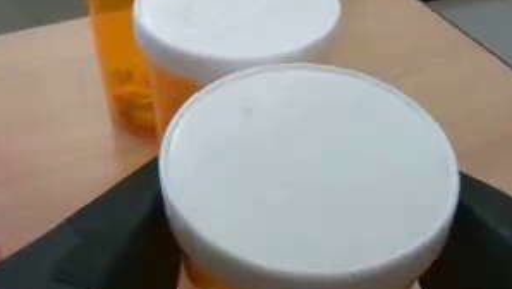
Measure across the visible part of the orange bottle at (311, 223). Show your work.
Actual span ~ 3.8 cm
Opposite edges: (169, 223), (451, 223)
Apparent span = 451 - 169 = 282 px
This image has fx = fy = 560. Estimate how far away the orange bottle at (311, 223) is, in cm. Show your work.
Depth = focal length * actual span / apparent span = 560 * 3.8 / 282 = 7.5 cm
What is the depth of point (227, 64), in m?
0.106
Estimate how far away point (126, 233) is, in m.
0.073
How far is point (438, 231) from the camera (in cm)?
7.4
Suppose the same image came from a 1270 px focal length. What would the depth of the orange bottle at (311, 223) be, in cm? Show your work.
Depth = focal length * actual span / apparent span = 1270 * 3.8 / 282 = 17.1 cm
